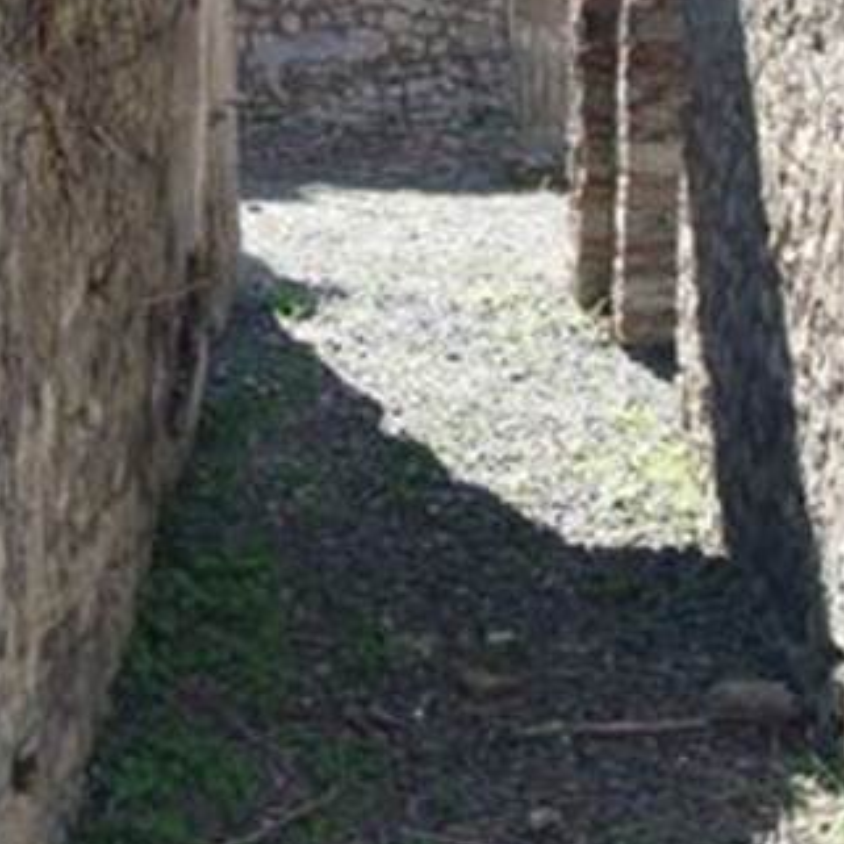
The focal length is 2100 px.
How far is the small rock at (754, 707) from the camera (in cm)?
424.2
